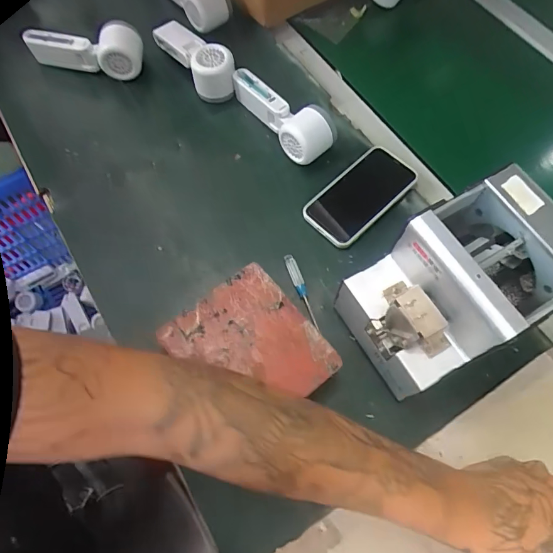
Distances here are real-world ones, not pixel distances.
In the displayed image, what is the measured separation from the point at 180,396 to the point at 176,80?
531mm

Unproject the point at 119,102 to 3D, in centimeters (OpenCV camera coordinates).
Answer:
(-23.5, -26.1, 63.6)

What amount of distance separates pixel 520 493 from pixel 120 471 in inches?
17.13

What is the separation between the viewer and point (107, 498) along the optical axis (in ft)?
1.600

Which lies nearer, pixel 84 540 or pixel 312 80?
pixel 84 540

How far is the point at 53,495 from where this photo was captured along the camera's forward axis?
1.534 feet

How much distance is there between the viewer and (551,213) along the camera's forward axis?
14.12 inches

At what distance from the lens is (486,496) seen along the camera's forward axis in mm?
316

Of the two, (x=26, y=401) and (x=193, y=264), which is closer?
(x=26, y=401)

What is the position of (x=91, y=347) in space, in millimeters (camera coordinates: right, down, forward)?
(-121, 46, 276)

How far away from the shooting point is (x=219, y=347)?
41.7 centimetres

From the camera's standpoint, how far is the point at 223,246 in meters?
0.516

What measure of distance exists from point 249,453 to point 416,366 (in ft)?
0.575

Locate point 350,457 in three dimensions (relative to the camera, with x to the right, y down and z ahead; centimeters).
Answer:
(5.2, 12.7, 29.7)

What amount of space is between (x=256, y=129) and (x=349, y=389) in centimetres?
35.7

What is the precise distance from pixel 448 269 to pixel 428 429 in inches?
7.04

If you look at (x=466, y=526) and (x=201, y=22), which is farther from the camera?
(x=201, y=22)

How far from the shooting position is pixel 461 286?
13.57 inches

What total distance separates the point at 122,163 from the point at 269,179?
215 millimetres

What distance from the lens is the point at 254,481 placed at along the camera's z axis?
11.52 inches

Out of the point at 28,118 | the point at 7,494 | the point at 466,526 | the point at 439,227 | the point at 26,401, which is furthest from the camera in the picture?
the point at 28,118

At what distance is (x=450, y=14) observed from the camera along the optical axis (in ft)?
2.546

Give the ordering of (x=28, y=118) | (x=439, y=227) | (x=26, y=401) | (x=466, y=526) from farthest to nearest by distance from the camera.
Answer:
(x=28, y=118) → (x=439, y=227) → (x=466, y=526) → (x=26, y=401)
